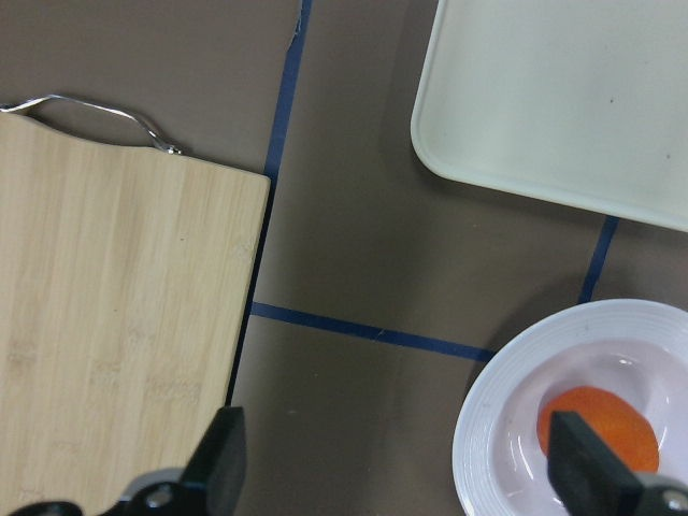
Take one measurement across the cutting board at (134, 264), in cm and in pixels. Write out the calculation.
Actual size ≈ 24.4 cm
Opposite edges: (134, 147), (134, 477)
Size in the image = 477 - 147 = 330 px
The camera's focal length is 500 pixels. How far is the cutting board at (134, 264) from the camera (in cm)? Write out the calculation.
Depth = focal length × actual size / size in the image = 500 × 24.4 / 330 = 37.0 cm
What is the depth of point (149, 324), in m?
0.353
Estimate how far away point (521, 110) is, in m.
0.344
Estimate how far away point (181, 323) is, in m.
0.354
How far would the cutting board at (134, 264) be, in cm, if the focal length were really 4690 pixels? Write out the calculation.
Depth = focal length × actual size / size in the image = 4690 × 24.4 / 330 = 346.8 cm
